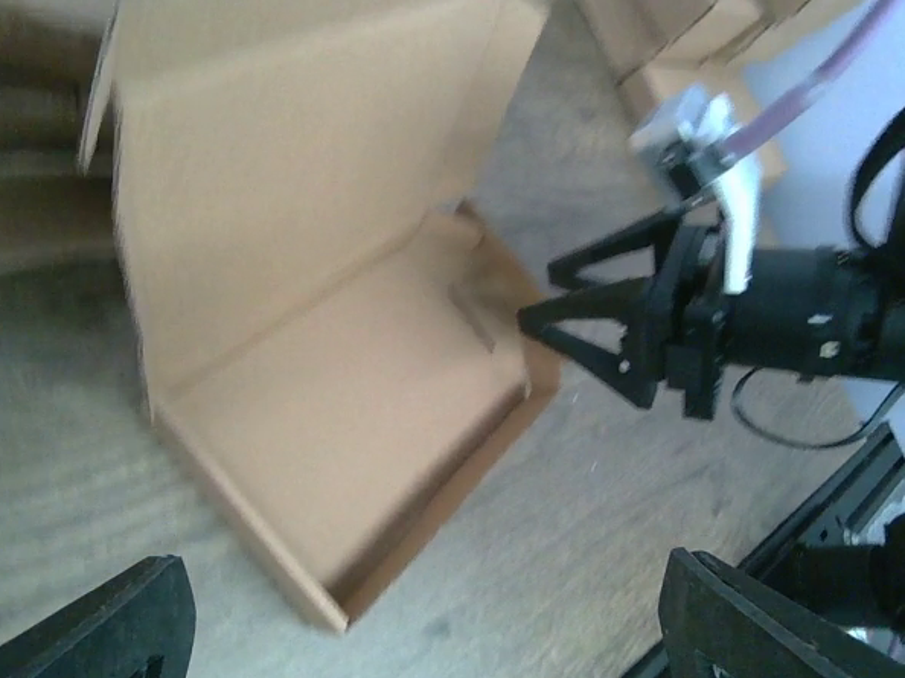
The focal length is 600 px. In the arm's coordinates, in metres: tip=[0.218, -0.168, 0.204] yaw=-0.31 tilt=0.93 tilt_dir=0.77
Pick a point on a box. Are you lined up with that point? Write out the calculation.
Box: at (342, 372)
Going straight down, the gripper lands at: (183, 590)
Error right in the image ≈ 0.071 m
Error up in the image ≈ 0.114 m
Image right, in the arm's axes = (cos(yaw), sin(yaw)) = (cos(-0.31), sin(-0.31)) = (0.952, -0.305)
Image up, in the arm's axes = (-sin(yaw), cos(yaw)) = (0.305, 0.952)
Move = error right * image right + error up * image up = 0.071 * (0.952, -0.305) + 0.114 * (0.305, 0.952) = (0.102, 0.087) m
Goal = tip + move = (0.218, -0.168) + (0.102, 0.087) = (0.320, -0.081) m
Length of the move = sqrt(0.102^2 + 0.087^2) = 0.134 m
Lined up (within 0.02 m)? 0.134 >= 0.02, so no
